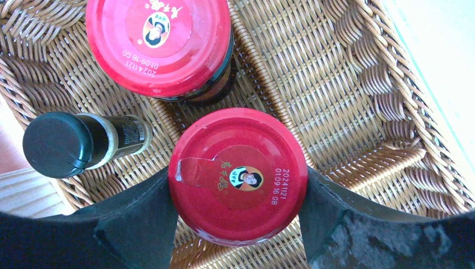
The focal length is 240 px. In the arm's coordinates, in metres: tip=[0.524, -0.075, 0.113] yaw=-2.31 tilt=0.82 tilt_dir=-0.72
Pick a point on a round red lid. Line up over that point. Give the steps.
Round red lid: pixel (238, 174)
Where the gripper would land: (238, 165)
Offset right in the picture: about 0.001 m
Offset up in the picture: about 0.003 m
Picture right, in the arm's axes = (cos(yaw), sin(yaw)) = (cos(-2.31), sin(-2.31)) = (-0.674, -0.739)
Picture up, in the arm's axes = (-sin(yaw), cos(yaw)) = (0.739, -0.674)
Move = offset right * picture right + offset up * picture up = 0.001 * (-0.674, -0.739) + 0.003 * (0.739, -0.674) = (0.002, -0.003) m
Target = tip + move = (0.524, -0.075) + (0.002, -0.003) = (0.526, -0.078) m
Distance to move = sqrt(0.002^2 + (-0.003)^2) = 0.004 m
Lined up already (within 0.02 m)? 0.004 < 0.02, so yes
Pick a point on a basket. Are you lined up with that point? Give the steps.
Basket: pixel (325, 75)
Where the gripper would land: (238, 165)
Offset right in the picture: about 0.085 m
Offset up in the picture: about 0.073 m
Picture right, in the arm's axes = (cos(yaw), sin(yaw)) = (cos(-2.31), sin(-2.31)) = (-0.674, -0.739)
Picture up, in the arm's axes = (-sin(yaw), cos(yaw)) = (0.739, -0.674)
Move = offset right * picture right + offset up * picture up = 0.085 * (-0.674, -0.739) + 0.073 * (0.739, -0.674) = (-0.003, -0.112) m
Target = tip + move = (0.524, -0.075) + (-0.003, -0.112) = (0.521, -0.187) m
Distance to move = sqrt((-0.003)^2 + (-0.112)^2) = 0.112 m
Lined up (within 0.02 m)? 0.112 >= 0.02, so no
